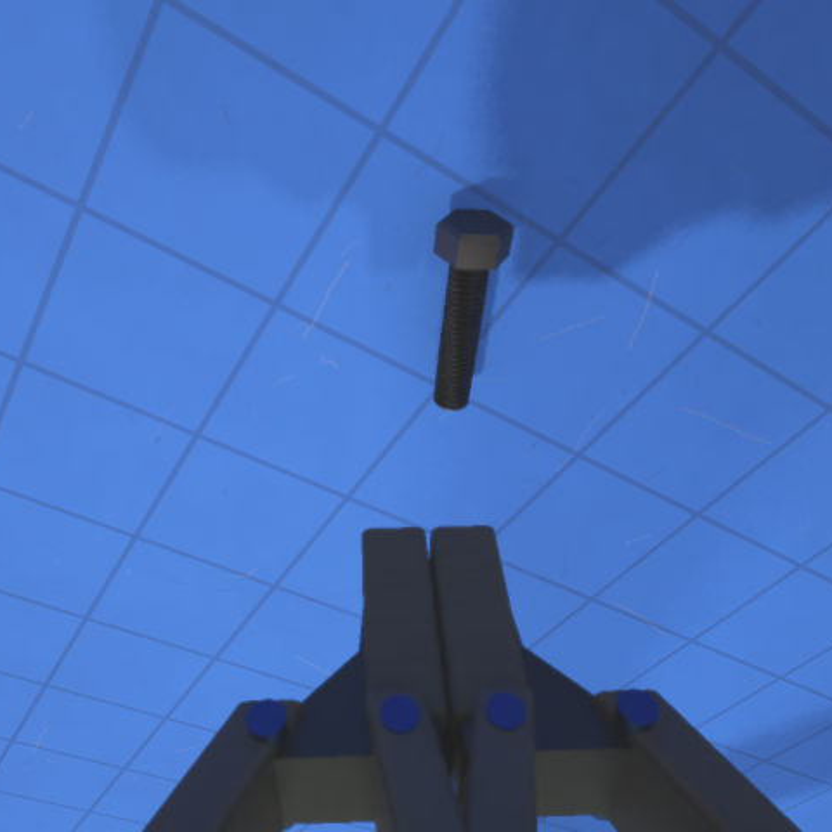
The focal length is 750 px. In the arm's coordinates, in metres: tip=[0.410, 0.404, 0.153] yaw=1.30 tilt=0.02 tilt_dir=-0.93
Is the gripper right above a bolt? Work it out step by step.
Bolt: pixel (470, 262)
Where the gripper would land: (405, 352)
Gap right in the image ≈ 0.011 m
Gap up in the image ≈ 0.028 m
Image right, in the arm's axes = (cos(yaw), sin(yaw)) = (cos(1.30), sin(1.30)) = (0.267, 0.964)
Image up, in the arm's axes = (-sin(yaw), cos(yaw)) = (-0.964, 0.267)
Move = gap right × image right + gap up × image up = 0.011 × (0.267, 0.964) + 0.028 × (-0.964, 0.267) = (-0.024, 0.018) m
Target = tip + move = (0.410, 0.404) + (-0.024, 0.018) = (0.386, 0.422) m
Length of the move = √((-0.024)² + 0.018²) = 0.030 m
Lined up (within 0.02 m)? 0.030 ≥ 0.02, so no
